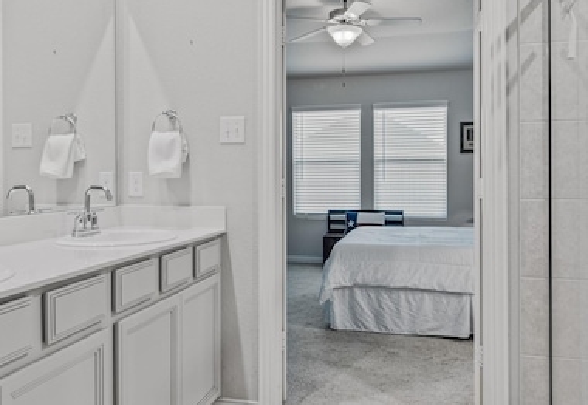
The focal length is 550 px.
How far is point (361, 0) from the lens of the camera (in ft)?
13.2

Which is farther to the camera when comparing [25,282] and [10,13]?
[10,13]

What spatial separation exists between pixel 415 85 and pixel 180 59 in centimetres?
487

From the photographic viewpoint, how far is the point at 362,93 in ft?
22.9

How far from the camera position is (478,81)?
230 cm

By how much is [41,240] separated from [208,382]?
0.89 metres

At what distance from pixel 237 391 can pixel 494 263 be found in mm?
1244

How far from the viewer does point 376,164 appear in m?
6.94

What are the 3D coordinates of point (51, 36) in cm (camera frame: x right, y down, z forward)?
(-97, -67, 213)

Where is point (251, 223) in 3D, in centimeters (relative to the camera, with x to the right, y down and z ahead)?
(-19, 9, 244)

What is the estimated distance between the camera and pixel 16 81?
1.94 m

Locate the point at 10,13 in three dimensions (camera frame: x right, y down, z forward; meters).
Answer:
(-1.02, -0.68, 1.89)

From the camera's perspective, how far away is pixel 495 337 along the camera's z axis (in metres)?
2.22

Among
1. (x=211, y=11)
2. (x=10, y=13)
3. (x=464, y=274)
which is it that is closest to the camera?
(x=10, y=13)

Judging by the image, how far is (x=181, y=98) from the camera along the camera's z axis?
8.16 ft

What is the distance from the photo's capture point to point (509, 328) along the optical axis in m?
2.23

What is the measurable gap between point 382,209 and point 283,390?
460 cm

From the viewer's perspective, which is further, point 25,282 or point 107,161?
point 107,161

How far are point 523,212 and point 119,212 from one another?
1762 millimetres

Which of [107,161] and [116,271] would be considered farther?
[107,161]

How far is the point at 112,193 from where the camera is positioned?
2.46 metres

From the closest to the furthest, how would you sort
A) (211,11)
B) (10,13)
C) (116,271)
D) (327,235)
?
(116,271) → (10,13) → (211,11) → (327,235)

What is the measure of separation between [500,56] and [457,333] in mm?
2196
